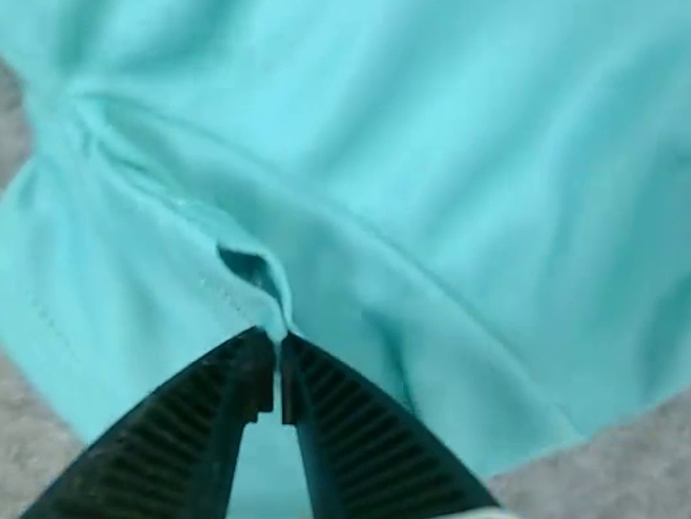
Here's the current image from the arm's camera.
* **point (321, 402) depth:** 10.3 cm
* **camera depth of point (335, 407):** 10.2 cm
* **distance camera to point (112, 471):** 8.5 cm
